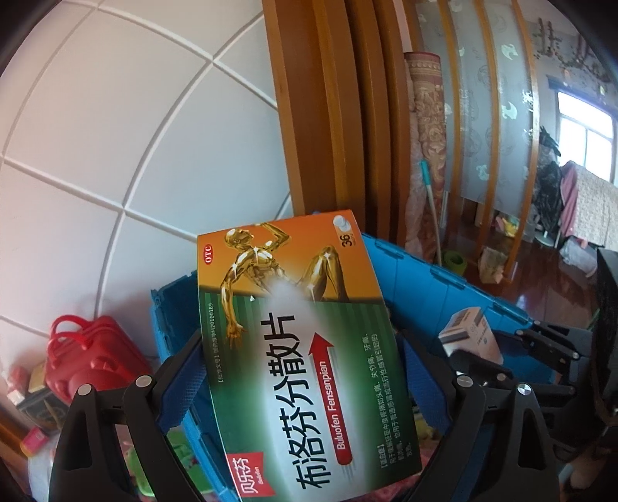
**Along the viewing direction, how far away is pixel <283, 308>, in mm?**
Approximately 99 mm.

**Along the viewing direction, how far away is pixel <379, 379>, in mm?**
Approximately 87 mm.

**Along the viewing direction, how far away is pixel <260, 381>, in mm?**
Approximately 86 mm.

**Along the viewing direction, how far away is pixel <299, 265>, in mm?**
Approximately 107 mm.

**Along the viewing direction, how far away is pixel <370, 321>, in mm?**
Approximately 98 mm.

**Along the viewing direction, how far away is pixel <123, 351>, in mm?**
Approximately 423 mm.

